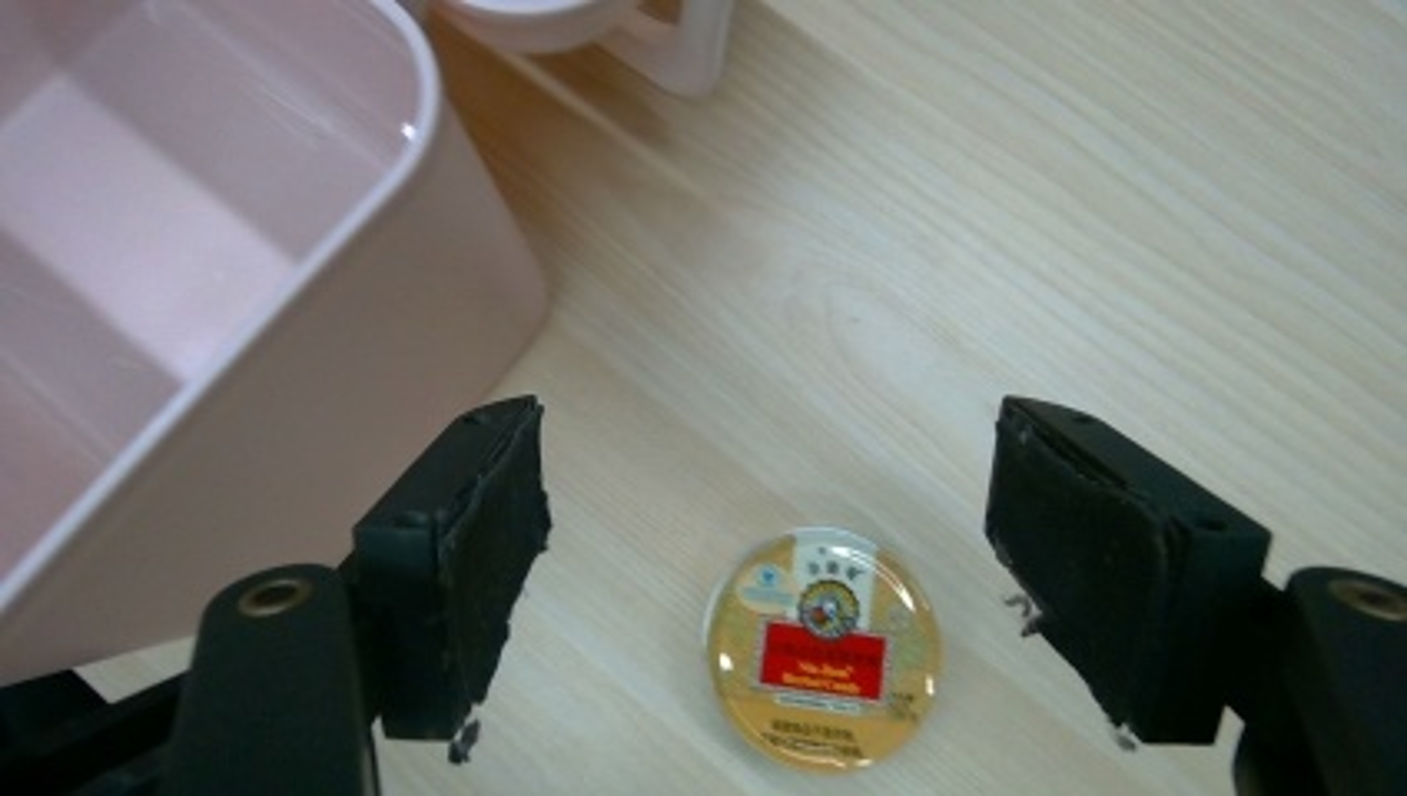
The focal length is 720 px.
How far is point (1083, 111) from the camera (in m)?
0.27
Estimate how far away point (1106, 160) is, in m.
0.27
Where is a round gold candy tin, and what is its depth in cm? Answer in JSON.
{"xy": [824, 628], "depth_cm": 21.1}
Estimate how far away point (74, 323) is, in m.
0.25
